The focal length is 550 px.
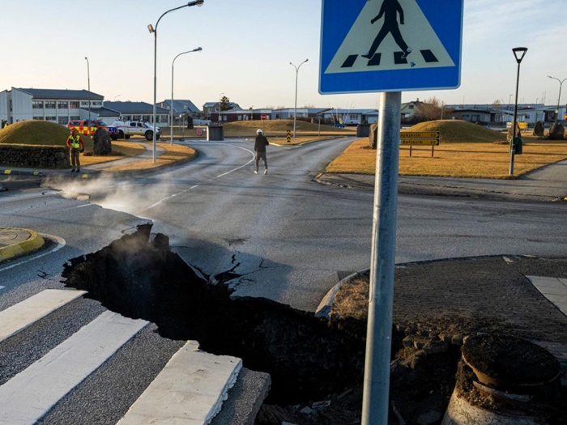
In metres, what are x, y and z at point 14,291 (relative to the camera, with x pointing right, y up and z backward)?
(-3.21, -0.95, -6.53)

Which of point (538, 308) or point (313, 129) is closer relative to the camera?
point (538, 308)

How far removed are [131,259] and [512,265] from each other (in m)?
6.06

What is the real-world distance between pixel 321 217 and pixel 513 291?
6344 millimetres

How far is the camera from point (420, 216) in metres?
13.2

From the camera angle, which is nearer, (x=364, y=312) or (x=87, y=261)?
(x=364, y=312)

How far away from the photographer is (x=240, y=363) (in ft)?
15.7

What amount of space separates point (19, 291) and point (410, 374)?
4.60 m

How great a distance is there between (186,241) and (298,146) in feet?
111

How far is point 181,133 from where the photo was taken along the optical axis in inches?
2618

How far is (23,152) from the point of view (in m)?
24.2

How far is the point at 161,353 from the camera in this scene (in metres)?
4.93

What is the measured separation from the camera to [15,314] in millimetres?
5727

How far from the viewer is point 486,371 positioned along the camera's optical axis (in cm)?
454

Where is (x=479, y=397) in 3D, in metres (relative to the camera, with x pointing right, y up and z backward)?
(1.61, -1.52, -4.52)

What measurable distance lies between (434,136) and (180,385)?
25676 mm

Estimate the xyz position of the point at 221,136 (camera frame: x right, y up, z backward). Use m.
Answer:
(-6.04, 7.42, -53.31)

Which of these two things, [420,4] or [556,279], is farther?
[556,279]

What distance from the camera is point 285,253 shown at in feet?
30.6

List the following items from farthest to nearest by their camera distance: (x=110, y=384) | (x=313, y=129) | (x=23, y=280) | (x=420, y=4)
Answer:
(x=313, y=129) > (x=23, y=280) > (x=110, y=384) > (x=420, y=4)

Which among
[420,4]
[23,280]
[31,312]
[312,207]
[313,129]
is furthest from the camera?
[313,129]

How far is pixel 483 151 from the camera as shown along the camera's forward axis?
34875mm

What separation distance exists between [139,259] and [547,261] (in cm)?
666
